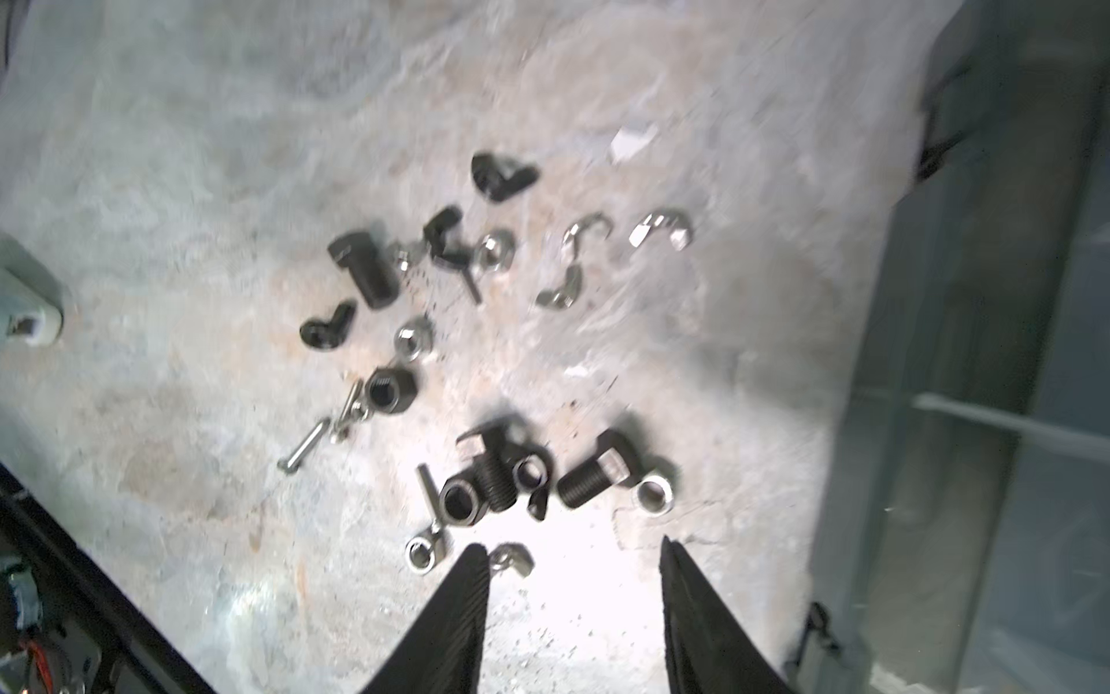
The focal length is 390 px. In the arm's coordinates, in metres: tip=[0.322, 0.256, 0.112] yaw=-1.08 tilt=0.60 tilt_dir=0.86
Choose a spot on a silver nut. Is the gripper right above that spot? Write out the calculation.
Silver nut: pixel (653, 495)
Where the gripper would land: (609, 477)
Error right in the picture ~ 0.020 m
Error up in the picture ~ -0.009 m
Picture right, in the arm's axes = (cos(yaw), sin(yaw)) = (cos(-1.08), sin(-1.08)) = (0.471, -0.882)
Picture up, in the arm's axes = (-sin(yaw), cos(yaw)) = (0.882, 0.471)
Move = error right * picture right + error up * picture up = 0.020 * (0.471, -0.882) + (-0.009) * (0.882, 0.471) = (0.001, -0.022) m
New position = tip + move = (0.322, 0.256) + (0.001, -0.022) = (0.323, 0.234) m
Distance to move = sqrt(0.001**2 + (-0.022)**2) = 0.022 m
Lined up (within 0.02 m)? 0.022 >= 0.02, so no
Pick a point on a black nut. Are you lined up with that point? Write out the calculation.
Black nut: pixel (391, 384)
Where the gripper would land: (609, 477)
Error right in the picture ~ -0.124 m
Error up in the picture ~ 0.039 m
Picture right, in the arm's axes = (cos(yaw), sin(yaw)) = (cos(-1.08), sin(-1.08)) = (0.471, -0.882)
Picture up, in the arm's axes = (-sin(yaw), cos(yaw)) = (0.882, 0.471)
Move = error right * picture right + error up * picture up = -0.124 * (0.471, -0.882) + 0.039 * (0.882, 0.471) = (-0.024, 0.128) m
New position = tip + move = (0.322, 0.256) + (-0.024, 0.128) = (0.298, 0.384) m
Distance to move = sqrt((-0.024)**2 + 0.128**2) = 0.130 m
Lined up (within 0.02 m)? 0.130 >= 0.02, so no
